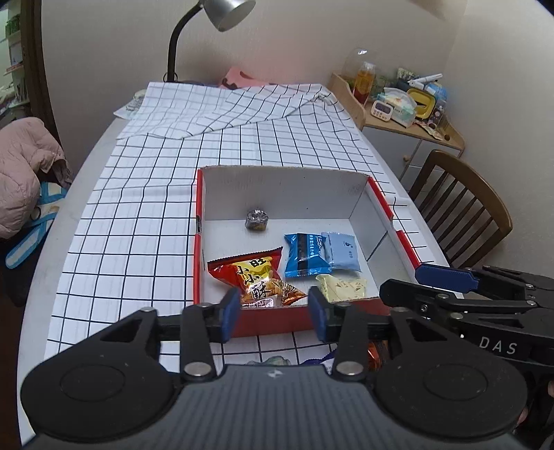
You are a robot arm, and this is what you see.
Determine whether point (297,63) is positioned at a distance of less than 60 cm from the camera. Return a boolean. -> False
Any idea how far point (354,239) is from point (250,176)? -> 22.0 cm
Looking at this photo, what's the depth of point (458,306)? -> 10.8 cm
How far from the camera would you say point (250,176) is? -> 37.6 cm
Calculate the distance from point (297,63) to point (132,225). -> 89.2 cm
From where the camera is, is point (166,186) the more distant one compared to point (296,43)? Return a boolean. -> False
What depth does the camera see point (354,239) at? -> 45.7 cm
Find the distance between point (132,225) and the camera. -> 39.1 cm
